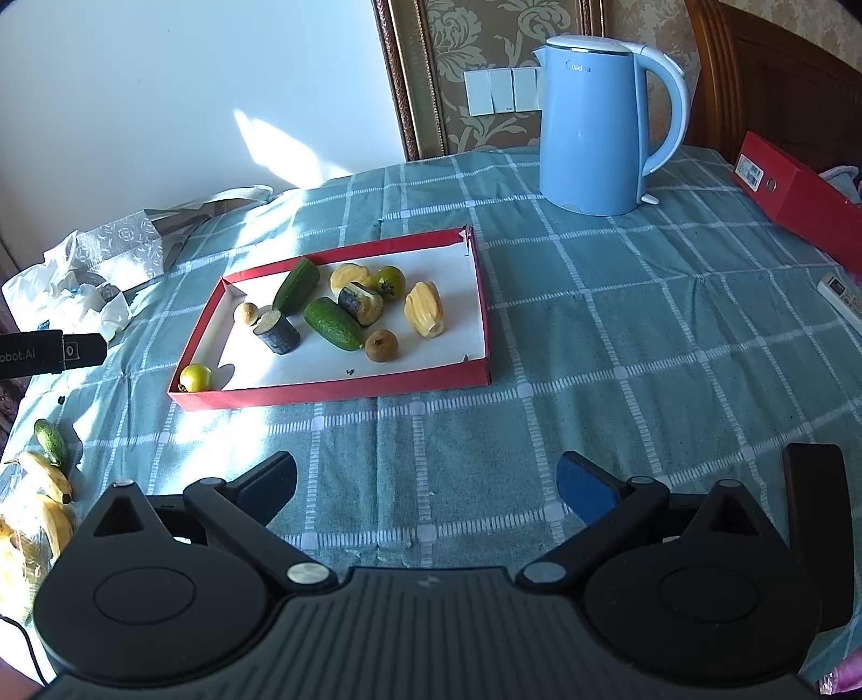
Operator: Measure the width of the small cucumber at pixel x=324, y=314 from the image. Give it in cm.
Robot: Somewhere near 3.2 centimetres.
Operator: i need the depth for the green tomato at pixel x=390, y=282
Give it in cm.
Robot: Depth: 39.7 centimetres.
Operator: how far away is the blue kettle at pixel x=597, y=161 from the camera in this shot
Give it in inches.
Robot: Estimated at 16.9 inches.
